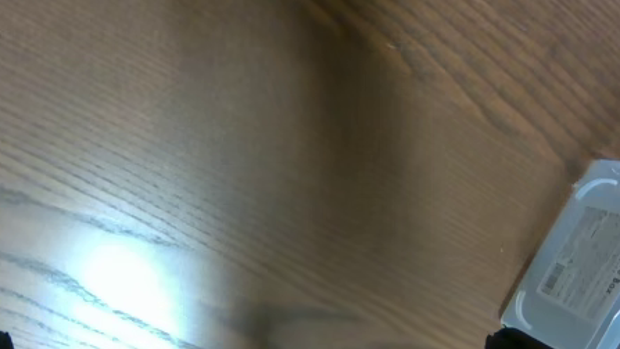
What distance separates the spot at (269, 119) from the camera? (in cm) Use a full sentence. Looking through the camera, the spot at (269, 119) is about 31.4 centimeters away.
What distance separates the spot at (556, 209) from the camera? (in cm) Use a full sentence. Looking through the camera, the spot at (556, 209) is about 39.9 centimeters away.
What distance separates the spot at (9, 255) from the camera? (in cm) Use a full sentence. Looking through the camera, the spot at (9, 255) is about 27.9 centimeters away.
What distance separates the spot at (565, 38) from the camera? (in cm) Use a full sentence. Looking through the camera, the spot at (565, 38) is about 36.9 centimeters away.
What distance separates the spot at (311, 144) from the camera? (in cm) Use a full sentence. Looking through the camera, the spot at (311, 144) is about 32.6 centimeters away.
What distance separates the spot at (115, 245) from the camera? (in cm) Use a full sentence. Looking through the camera, the spot at (115, 245) is about 29.8 centimeters away.
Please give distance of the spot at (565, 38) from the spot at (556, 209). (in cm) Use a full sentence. Measured point to point, the spot at (565, 38) and the spot at (556, 209) are 14.0 centimeters apart.
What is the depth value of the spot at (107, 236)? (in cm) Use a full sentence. The picture puts the spot at (107, 236) at a depth of 29.5 centimeters.
